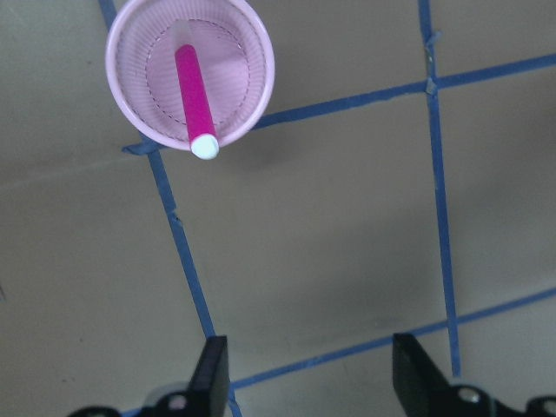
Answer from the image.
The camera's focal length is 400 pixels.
Input: Of the surface at 204,101 and the surface at 411,20, which one is farther from the camera?
Output: The surface at 411,20
Input: closer to camera: the surface at 43,202 or the surface at 503,190?
Output: The surface at 43,202
Input: What's the distance from my viewpoint to the surface at 297,95?
Output: 329 mm
Input: Need depth of the surface at 516,141 from the camera.
Output: 370 mm
Input: How far away does the surface at 372,290 sit from the point where this was shot?
Output: 394 mm
Input: Estimate how far the surface at 372,290 lies from the surface at 516,141 in the physical scene.
Output: 192 mm
